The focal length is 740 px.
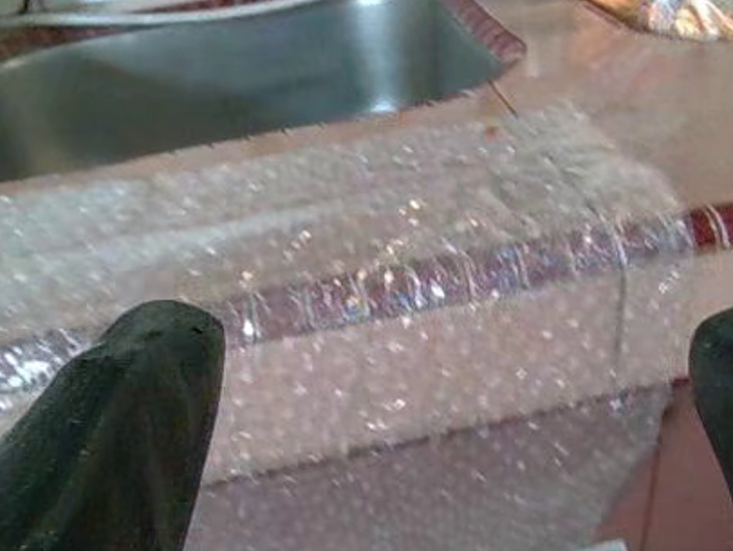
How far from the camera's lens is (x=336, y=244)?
0.930 feet

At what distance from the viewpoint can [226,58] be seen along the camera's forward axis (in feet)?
2.229

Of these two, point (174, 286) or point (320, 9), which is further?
point (320, 9)

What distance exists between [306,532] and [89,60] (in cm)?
50.0

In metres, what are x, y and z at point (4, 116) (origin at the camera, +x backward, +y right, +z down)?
(-0.639, -0.308, -0.135)

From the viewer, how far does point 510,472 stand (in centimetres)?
33.0

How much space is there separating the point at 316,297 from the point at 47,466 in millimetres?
196

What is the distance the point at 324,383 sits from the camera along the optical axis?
271mm

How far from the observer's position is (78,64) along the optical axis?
66.8 centimetres

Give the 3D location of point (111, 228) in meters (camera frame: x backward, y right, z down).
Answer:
(-0.325, -0.112, -0.020)

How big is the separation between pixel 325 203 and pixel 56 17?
47.7 cm

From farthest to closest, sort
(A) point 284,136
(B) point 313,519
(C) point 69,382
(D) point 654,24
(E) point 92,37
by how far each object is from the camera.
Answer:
(E) point 92,37 → (D) point 654,24 → (A) point 284,136 → (B) point 313,519 → (C) point 69,382

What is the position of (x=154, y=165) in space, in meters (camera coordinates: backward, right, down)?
(-0.380, -0.108, -0.056)

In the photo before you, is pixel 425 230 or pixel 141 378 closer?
pixel 141 378

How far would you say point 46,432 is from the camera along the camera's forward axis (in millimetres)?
69

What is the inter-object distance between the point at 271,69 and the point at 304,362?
0.485m

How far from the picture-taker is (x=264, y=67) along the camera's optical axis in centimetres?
68.8

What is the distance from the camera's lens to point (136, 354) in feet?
0.269

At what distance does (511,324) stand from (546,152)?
9.6 centimetres

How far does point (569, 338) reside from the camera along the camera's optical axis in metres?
0.272

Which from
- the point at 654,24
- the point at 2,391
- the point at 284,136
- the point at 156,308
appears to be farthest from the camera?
the point at 654,24

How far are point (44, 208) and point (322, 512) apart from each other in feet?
0.636

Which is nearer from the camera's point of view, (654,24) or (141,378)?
(141,378)
